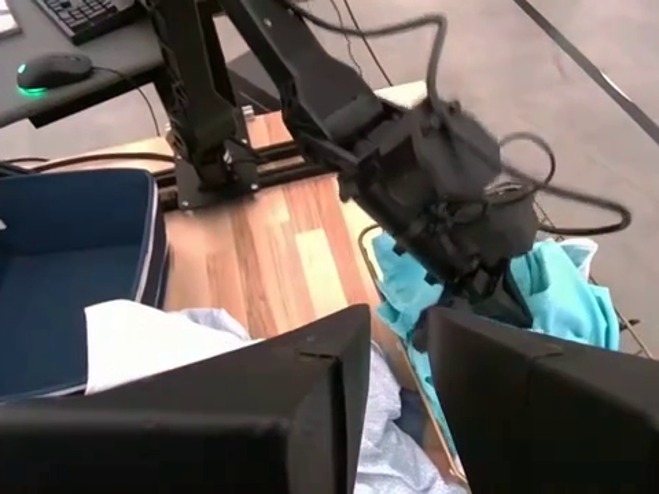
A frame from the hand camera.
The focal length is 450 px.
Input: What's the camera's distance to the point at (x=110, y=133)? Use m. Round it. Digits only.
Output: 2.10
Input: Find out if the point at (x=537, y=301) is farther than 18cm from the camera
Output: Yes.
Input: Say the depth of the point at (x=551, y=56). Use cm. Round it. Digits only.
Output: 237
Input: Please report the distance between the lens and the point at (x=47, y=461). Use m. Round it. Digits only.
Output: 0.04
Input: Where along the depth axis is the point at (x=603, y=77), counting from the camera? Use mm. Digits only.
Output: 2239
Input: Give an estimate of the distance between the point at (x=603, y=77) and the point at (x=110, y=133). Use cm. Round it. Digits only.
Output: 249
